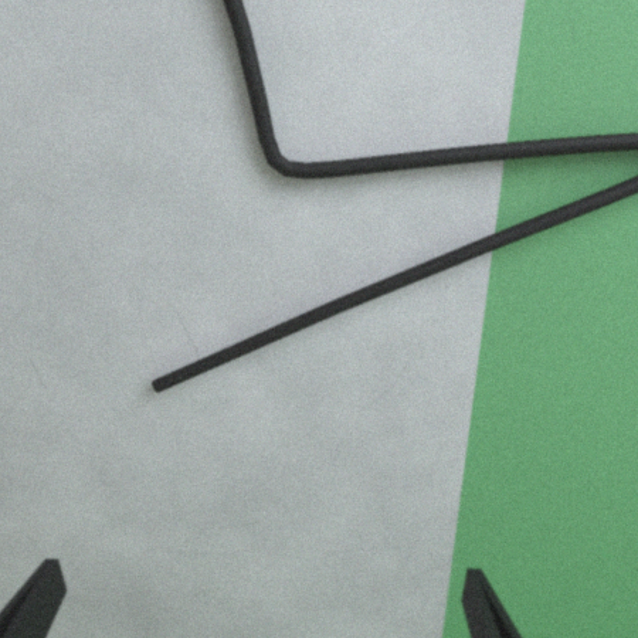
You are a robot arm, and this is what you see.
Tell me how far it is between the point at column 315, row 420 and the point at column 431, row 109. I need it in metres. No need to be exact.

My estimate is 0.11 metres.

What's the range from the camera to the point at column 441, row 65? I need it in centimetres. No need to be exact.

14 centimetres, roughly.

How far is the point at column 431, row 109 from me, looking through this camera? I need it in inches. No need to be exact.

6 inches from the camera.

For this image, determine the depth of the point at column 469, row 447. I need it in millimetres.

The camera is 199 millimetres from the point at column 469, row 447.

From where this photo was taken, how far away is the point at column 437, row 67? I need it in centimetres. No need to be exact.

Depth: 14 centimetres.

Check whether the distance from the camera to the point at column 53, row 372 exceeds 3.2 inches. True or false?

true

